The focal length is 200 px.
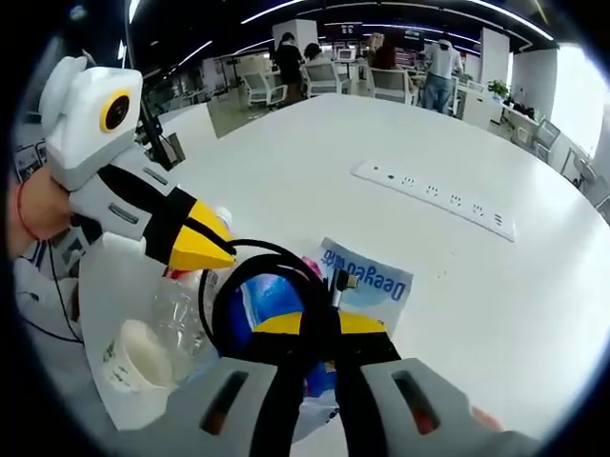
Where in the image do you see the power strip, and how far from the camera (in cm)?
[434, 198], 26.3 cm

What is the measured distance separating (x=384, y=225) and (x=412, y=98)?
2.451m

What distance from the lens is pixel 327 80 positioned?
7.192 feet

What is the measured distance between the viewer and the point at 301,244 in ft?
0.753

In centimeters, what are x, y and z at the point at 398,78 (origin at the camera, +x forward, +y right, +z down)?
(167.7, 92.5, -159.7)

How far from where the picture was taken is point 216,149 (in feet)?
1.536

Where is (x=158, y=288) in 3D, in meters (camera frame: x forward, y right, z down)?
(0.142, -0.152, 0.065)

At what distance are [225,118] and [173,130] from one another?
2.314 m

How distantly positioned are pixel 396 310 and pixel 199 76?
5.938m

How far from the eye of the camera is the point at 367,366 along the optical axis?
0.054m

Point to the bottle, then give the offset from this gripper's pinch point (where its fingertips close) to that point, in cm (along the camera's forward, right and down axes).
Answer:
(181,319), offset (0.3, -12.8, 3.0)

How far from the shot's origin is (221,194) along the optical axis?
31.6cm

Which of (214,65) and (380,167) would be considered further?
(214,65)

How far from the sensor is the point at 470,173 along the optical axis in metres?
0.305

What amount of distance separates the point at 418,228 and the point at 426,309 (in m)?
0.107

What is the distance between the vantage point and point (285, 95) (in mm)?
2615

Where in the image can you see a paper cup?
(133, 357)

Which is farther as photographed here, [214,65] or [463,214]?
[214,65]

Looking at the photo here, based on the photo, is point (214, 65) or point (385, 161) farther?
point (214, 65)

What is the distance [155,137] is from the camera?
43.4cm
